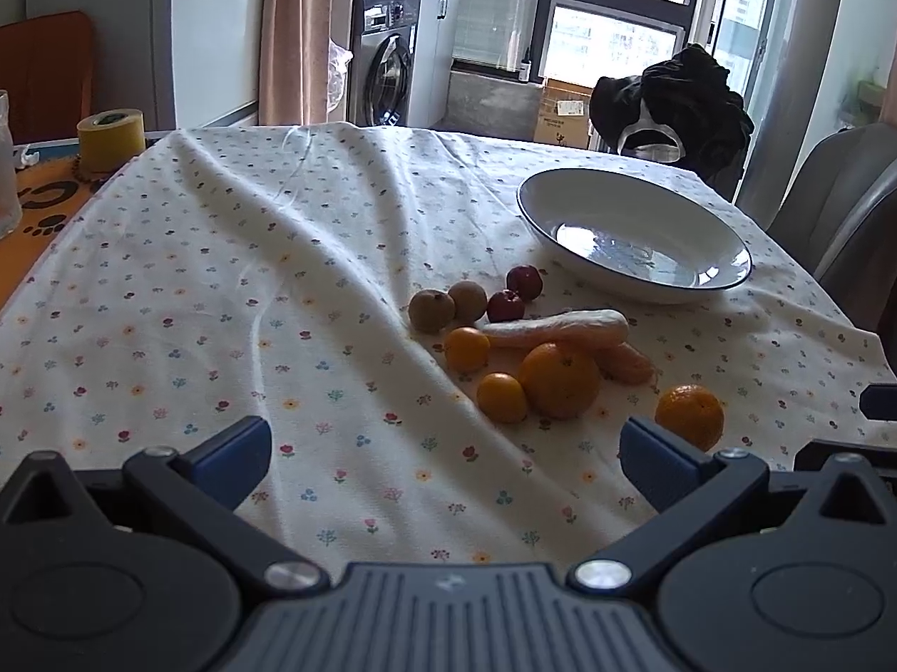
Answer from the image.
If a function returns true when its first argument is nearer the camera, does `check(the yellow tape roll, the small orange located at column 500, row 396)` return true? No
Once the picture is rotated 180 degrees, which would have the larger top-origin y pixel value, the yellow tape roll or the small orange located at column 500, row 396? The yellow tape roll
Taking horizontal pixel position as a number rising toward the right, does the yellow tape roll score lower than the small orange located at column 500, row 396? Yes
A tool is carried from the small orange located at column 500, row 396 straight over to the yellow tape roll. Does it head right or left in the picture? Left
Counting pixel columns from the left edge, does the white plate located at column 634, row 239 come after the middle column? Yes
